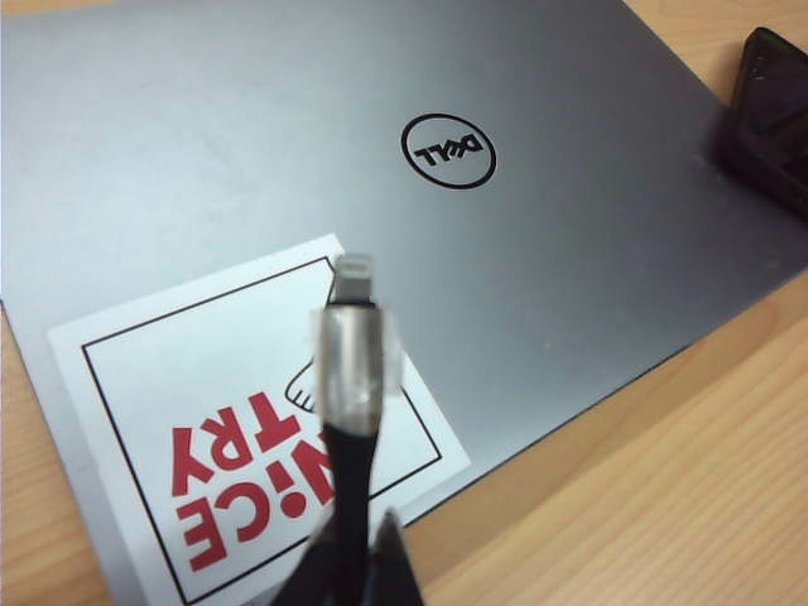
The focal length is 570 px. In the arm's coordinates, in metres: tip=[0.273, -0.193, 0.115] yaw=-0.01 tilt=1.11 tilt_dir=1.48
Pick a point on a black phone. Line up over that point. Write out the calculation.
Black phone: at (764, 133)
Spot straight below the gripper: (358, 534)
Gap right in the picture ~ 0.189 m
Gap up in the picture ~ 0.210 m
Picture right, in the arm's axes = (cos(yaw), sin(yaw)) = (cos(-0.01), sin(-0.01)) = (1.000, -0.010)
Picture up, in the arm's axes = (-sin(yaw), cos(yaw)) = (0.010, 1.000)
Move = gap right * picture right + gap up * picture up = 0.189 * (1.000, -0.010) + 0.210 * (0.010, 1.000) = (0.191, 0.208) m
Goal = tip + move = (0.273, -0.193) + (0.191, 0.208) = (0.464, 0.015) m
Distance to move = sqrt(0.191**2 + 0.208**2) = 0.282 m
Already lined up (within 0.02 m)? 0.282 >= 0.02, so no
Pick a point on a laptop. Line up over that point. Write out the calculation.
Laptop: at (511, 152)
Spot straight below the gripper: (358, 534)
Gap right in the picture ~ 0.057 m
Gap up in the picture ~ 0.169 m
Picture right, in the arm's axes = (cos(yaw), sin(yaw)) = (cos(-0.01), sin(-0.01)) = (1.000, -0.010)
Picture up, in the arm's axes = (-sin(yaw), cos(yaw)) = (0.010, 1.000)
Move = gap right * picture right + gap up * picture up = 0.057 * (1.000, -0.010) + 0.169 * (0.010, 1.000) = (0.059, 0.168) m
Goal = tip + move = (0.273, -0.193) + (0.059, 0.168) = (0.332, -0.025) m
Distance to move = sqrt(0.059**2 + 0.168**2) = 0.178 m
Already lined up (within 0.02 m)? 0.178 >= 0.02, so no
